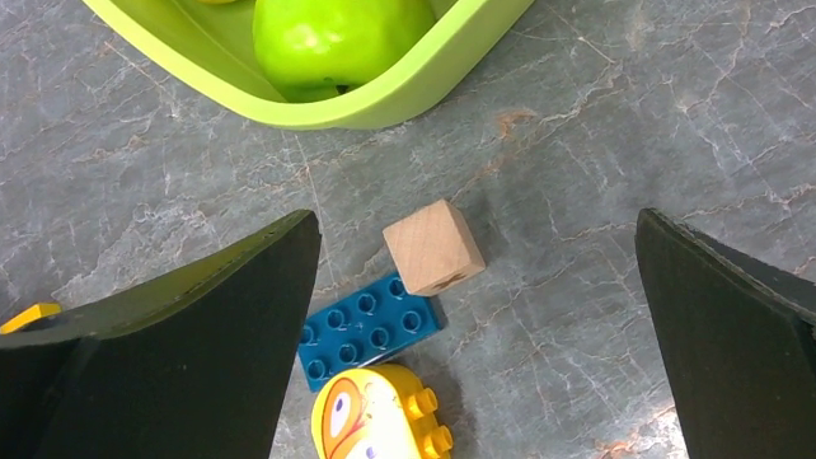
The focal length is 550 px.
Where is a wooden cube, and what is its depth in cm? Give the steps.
Position in the image: (430, 238)
Edges: (414, 212), (451, 285)
Size in pixels = √((451 − 414)² + (285 − 212)²) = 82 px
Actual size ≈ 3.4 cm
Depth = focal length × actual size ÷ size in pixels = 550 × 3.4 ÷ 82 = 22.8 cm
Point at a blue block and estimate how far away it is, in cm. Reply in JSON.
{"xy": [370, 326], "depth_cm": 24.3}
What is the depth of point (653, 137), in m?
0.250
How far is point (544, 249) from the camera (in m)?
0.246
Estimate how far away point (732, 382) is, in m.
0.094
